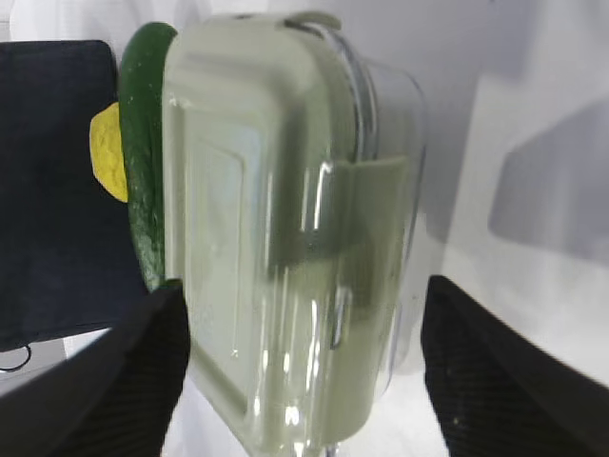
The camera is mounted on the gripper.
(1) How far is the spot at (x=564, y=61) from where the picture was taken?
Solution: 11.9cm
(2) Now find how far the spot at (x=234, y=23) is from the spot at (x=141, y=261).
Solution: 19.0cm
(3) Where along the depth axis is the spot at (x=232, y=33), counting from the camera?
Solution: 13.4cm
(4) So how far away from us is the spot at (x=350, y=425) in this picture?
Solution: 14.1cm
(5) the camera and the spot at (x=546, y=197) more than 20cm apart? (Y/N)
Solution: N
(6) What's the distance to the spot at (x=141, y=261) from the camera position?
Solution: 28.8cm
